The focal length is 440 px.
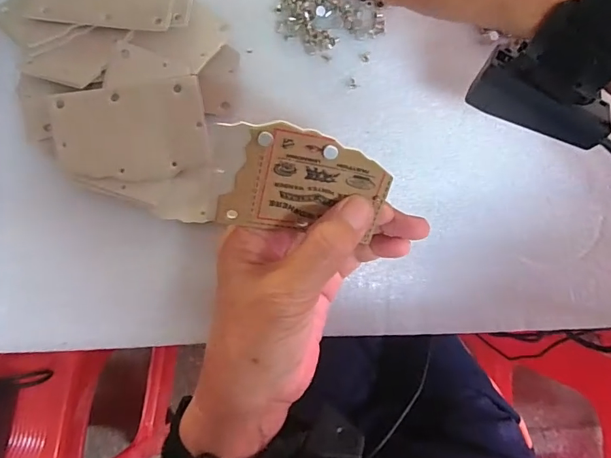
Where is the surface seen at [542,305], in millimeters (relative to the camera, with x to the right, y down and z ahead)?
(149, 48, 278)

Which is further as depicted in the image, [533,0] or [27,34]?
[27,34]

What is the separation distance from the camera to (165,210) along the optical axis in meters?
0.256

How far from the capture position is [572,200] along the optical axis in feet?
0.935

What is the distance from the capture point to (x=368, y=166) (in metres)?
0.205

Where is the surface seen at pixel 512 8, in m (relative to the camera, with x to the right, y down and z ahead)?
(0.089, -0.095, 0.183)

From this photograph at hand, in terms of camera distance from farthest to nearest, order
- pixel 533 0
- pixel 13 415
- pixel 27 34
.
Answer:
pixel 13 415, pixel 27 34, pixel 533 0

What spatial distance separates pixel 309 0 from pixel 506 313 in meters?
0.235

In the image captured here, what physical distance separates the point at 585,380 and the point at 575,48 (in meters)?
0.610

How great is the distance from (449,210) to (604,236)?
104 mm

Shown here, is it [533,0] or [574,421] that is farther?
[574,421]

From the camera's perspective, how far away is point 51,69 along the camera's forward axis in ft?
0.813

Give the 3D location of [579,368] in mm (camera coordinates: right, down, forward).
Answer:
(392, 198, 637)

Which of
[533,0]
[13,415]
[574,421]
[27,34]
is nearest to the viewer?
[533,0]

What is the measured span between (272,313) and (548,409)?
115.2cm

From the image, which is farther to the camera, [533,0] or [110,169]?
[110,169]

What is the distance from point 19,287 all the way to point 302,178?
178mm

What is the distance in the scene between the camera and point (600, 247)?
28.3cm

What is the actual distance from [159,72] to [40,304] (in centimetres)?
15.0

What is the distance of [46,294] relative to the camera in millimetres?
252

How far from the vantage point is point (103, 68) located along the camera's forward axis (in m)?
0.250

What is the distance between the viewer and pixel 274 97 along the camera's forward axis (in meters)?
0.271

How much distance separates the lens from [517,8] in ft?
0.595
